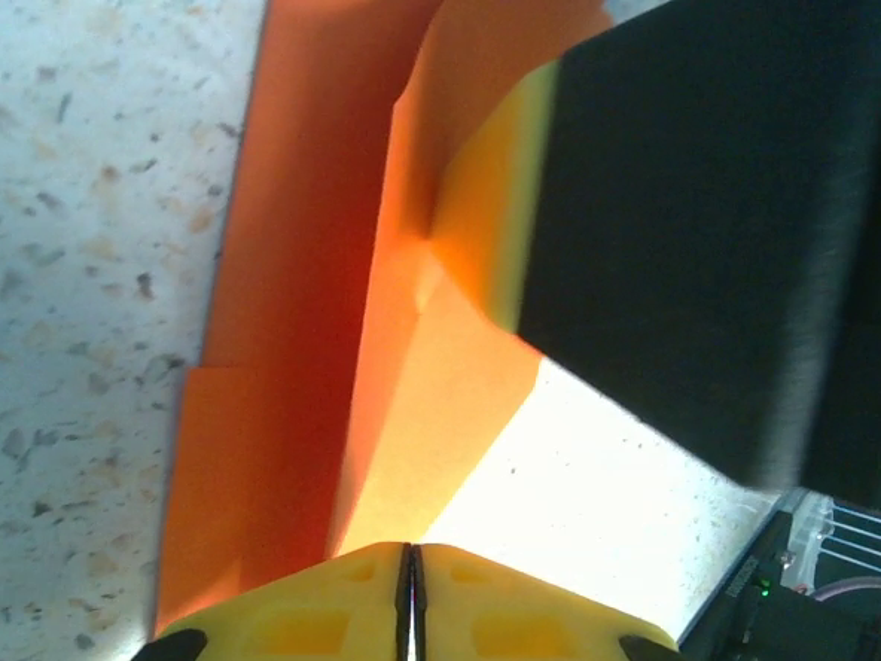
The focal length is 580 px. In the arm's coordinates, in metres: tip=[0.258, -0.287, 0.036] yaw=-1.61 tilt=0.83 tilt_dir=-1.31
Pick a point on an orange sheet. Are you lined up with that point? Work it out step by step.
Orange sheet: pixel (267, 497)
Spot straight below the gripper: (317, 513)
Error right in the image ≈ -0.010 m
Error up in the image ≈ 0.007 m
Image right, in the arm's axes = (cos(yaw), sin(yaw)) = (cos(-1.61), sin(-1.61)) = (-0.039, -0.999)
Image up, in the arm's axes = (-sin(yaw), cos(yaw)) = (0.999, -0.039)
Move = error right * image right + error up * image up = -0.010 * (-0.039, -0.999) + 0.007 * (0.999, -0.039) = (0.007, 0.010) m
New position = tip + move = (0.258, -0.287) + (0.007, 0.010) = (0.265, -0.277) m
Length of the move = sqrt(0.007^2 + 0.010^2) = 0.012 m
Lined up (within 0.02 m)? 0.012 < 0.02, so yes
